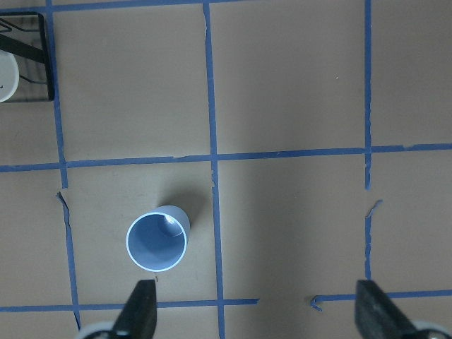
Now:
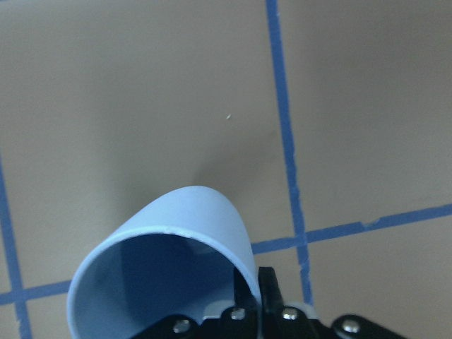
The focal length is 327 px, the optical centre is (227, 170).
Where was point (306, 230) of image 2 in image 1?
[371, 145]
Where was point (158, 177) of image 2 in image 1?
[296, 105]
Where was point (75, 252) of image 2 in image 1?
[246, 138]
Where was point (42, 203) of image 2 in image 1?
[234, 110]
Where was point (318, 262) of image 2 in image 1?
[375, 164]
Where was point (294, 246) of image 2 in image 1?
[363, 153]
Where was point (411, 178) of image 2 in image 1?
[435, 125]
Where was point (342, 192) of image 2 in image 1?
[395, 127]
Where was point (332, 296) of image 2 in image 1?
[380, 184]
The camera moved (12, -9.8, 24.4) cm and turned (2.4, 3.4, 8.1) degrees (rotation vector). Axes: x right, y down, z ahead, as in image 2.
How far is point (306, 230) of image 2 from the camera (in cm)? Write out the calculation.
In image 1: (371, 145)
Lens distortion: small
Corrected for the turn = (371, 145) rotated by (-2.4, -3.4, -8.1) degrees = (344, 141)
Shift in y = 141 − 230 = -89 px
Pixels from centre = 141 − 170 = -29 px
Depth = (focal length × move down − pixels from centre × move ahead) ÷ shift = (327 × (-9.8) − (-29) × 24.4) ÷ (-89) = (-3204.6 − (-707.6)) ÷ (-89) = -2497 ÷ (-89) = 28.1 cm
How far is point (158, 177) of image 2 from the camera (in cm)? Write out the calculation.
In image 1: (296, 105)
Lens distortion: small
Corrected for the turn = (296, 105) rotated by (-2.4, -3.4, -8.1) degrees = (267, 112)
Shift in x = 267 − 158 = 109 px
Pixels from centre = 267 − 227 = 40 px
Depth = (focal length × move right − pixels from centre × move ahead) ÷ shift = (327 × 12 − 40 × 24.4) ÷ 109 = (3924 − 976) ÷ 109 = 2948 ÷ 109 = 27.0 cm
